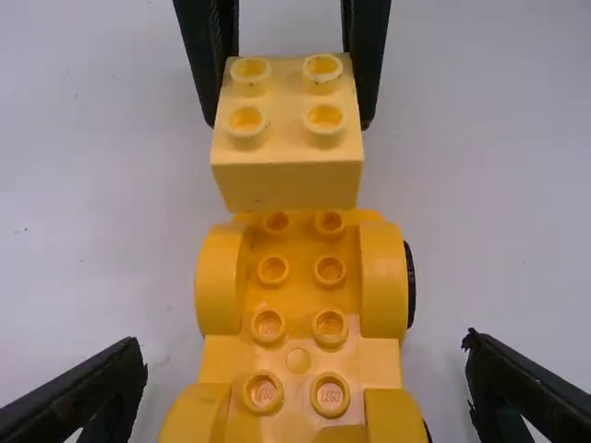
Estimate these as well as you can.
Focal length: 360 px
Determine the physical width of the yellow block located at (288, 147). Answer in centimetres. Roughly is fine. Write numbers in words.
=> three centimetres
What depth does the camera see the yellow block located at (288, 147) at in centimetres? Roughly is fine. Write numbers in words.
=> seven centimetres
